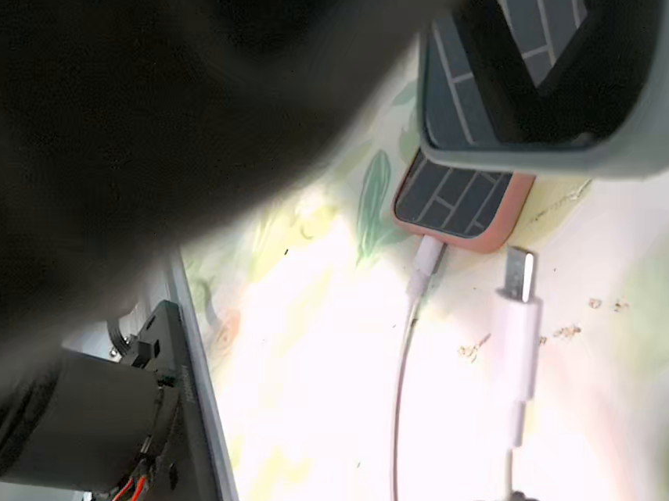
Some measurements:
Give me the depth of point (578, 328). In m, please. 0.157
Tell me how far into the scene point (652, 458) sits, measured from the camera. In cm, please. 12.5
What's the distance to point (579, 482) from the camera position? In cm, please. 14.0
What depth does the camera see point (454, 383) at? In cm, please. 19.2
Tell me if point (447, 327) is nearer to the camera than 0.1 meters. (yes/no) No
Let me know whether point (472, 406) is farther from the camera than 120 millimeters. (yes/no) Yes
